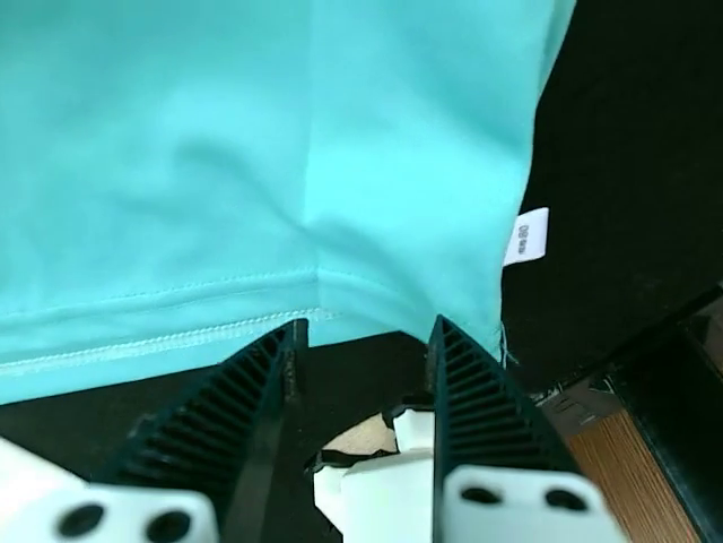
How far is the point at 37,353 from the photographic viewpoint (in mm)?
189

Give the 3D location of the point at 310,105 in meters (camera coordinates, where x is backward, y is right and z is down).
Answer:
(-0.138, -0.011, -0.043)

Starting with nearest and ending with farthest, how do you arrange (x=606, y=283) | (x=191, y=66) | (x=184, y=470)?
1. (x=184, y=470)
2. (x=191, y=66)
3. (x=606, y=283)

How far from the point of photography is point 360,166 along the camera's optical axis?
14.4 centimetres

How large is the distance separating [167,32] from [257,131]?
0.103 feet

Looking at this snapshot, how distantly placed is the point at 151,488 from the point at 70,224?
0.345ft

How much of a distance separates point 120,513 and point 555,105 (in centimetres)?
13.8

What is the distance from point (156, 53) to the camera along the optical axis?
12.8cm

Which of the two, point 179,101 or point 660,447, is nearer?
point 179,101

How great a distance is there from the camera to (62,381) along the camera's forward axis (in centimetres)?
19.9

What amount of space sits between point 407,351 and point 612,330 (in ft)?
0.25

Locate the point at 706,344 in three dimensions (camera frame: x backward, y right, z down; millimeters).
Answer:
(-192, 133, 30)

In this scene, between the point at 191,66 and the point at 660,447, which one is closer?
the point at 191,66

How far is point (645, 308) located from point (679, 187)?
5.0 cm

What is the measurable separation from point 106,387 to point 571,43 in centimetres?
20.2

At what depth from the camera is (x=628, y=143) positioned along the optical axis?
0.489 feet

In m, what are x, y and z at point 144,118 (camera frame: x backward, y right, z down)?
(-0.135, -0.054, -0.038)

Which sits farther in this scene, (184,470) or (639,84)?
(639,84)

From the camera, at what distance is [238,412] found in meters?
0.10

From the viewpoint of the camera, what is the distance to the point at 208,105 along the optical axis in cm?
13.5

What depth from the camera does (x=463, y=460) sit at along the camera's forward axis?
0.276 feet

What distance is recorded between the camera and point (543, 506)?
0.07m

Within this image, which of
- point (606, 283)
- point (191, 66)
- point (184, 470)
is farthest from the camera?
point (606, 283)
